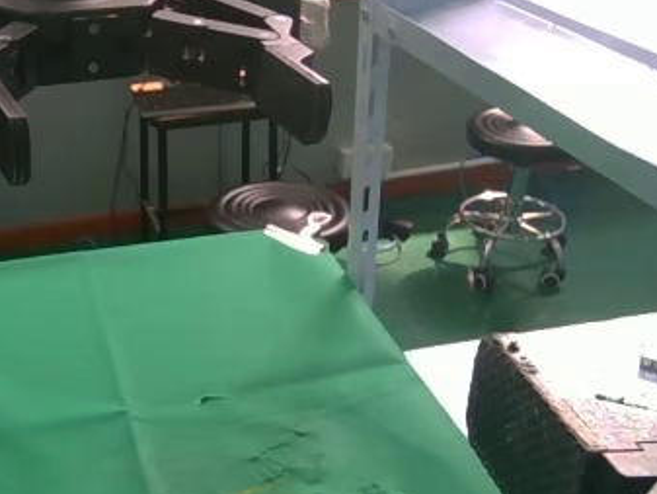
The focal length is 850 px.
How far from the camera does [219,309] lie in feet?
2.739

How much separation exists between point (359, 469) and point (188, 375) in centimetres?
17.9

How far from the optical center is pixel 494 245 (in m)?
2.632

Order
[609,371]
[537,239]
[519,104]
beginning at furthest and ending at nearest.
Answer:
[537,239]
[609,371]
[519,104]

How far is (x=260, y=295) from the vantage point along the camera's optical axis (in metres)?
0.863

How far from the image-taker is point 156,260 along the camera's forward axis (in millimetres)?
916

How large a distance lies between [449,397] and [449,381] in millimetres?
24

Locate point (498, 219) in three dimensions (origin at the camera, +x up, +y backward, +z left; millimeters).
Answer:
(73, -2609, -472)

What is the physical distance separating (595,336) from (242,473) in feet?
1.689

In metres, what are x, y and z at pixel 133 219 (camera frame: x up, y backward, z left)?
(0.097, -2.921, 0.681)

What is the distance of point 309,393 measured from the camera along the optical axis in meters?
0.727

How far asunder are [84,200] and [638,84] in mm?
2446

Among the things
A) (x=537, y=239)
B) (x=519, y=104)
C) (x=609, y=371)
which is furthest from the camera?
(x=537, y=239)

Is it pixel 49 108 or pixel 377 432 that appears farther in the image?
pixel 49 108

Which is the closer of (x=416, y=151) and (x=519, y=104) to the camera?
(x=519, y=104)

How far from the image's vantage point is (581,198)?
3189 mm

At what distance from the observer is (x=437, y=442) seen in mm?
683

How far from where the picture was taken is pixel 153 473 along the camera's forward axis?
629 mm

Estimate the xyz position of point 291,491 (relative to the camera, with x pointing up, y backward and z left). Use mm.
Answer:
(-180, -624, 28)

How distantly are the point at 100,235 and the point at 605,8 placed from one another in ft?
7.858

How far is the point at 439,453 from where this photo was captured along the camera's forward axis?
0.671 metres

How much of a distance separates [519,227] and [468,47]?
198.5 centimetres

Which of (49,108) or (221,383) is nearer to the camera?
(221,383)
